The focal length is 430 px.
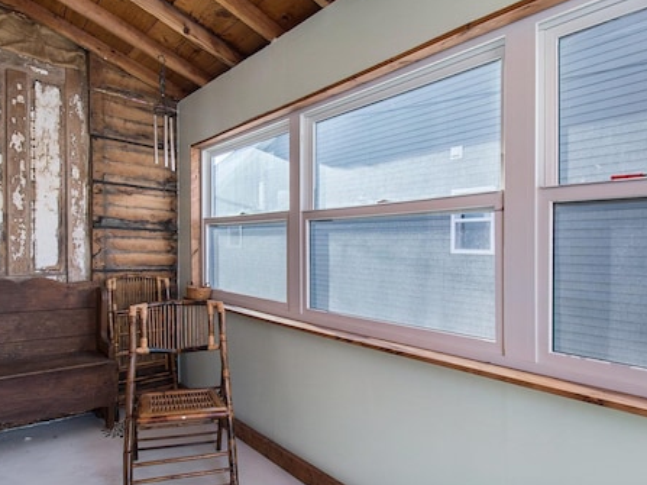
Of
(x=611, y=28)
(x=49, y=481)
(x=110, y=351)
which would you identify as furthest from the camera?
(x=110, y=351)

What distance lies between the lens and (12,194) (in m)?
2.75

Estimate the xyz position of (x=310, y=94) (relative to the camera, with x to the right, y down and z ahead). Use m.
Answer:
(-0.08, -0.77, 2.28)

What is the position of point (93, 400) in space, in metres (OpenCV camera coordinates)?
(-1.49, 1.02, 2.68)

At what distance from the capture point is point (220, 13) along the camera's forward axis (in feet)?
8.19

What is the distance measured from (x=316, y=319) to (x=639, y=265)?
142 cm

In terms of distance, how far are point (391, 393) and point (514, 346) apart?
569 mm

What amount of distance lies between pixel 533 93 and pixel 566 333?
0.80m

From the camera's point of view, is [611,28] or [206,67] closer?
[611,28]

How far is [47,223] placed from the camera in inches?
115

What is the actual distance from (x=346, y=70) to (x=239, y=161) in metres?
1.22

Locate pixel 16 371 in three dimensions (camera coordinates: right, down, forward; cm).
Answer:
(-185, 77, 244)

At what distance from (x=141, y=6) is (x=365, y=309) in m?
2.12

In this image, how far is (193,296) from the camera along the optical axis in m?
3.15

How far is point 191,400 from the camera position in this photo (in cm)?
217

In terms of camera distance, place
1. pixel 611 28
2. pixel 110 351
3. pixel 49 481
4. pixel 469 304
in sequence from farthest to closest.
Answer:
pixel 110 351
pixel 49 481
pixel 469 304
pixel 611 28

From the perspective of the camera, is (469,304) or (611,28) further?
(469,304)

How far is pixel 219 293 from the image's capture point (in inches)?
125

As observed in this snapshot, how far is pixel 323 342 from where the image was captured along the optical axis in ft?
7.32

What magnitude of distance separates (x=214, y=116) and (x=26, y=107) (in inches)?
50.8

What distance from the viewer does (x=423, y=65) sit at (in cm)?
186

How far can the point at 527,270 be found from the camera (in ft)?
5.09
